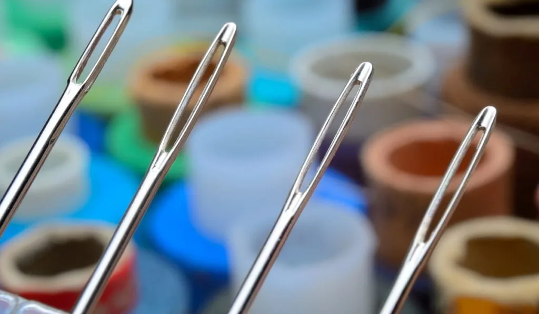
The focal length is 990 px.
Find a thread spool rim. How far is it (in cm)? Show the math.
Position in the image: (431, 133)
Edge pixels: (359, 155), (514, 154)
Span in the image = √((514 − 359)² + (155 − 154)²) = 155 px
Physical span ≈ 1.6 cm
Distance = focal length × physical span ÷ span in the image = 990 × 1.6 ÷ 155 = 10.2 cm
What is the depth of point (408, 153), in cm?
10.5
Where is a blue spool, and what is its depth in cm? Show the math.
Position in the image: (211, 252)
Edge pixels: (157, 249), (359, 191)
Span in the image = √((359 − 157)² + (249 − 191)²) = 210 px
Physical span ≈ 2.2 cm
Distance = focal length × physical span ÷ span in the image = 990 × 2.2 ÷ 210 = 10.4 cm
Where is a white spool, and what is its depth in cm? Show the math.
Position in the image: (384, 85)
Edge pixels: (296, 81), (431, 77)
Span in the image = √((431 − 296)² + (81 − 77)²) = 135 px
Physical span ≈ 1.6 cm
Distance = focal length × physical span ÷ span in the image = 990 × 1.6 ÷ 135 = 11.7 cm
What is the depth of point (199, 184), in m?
0.105
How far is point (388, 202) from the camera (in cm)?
9.9
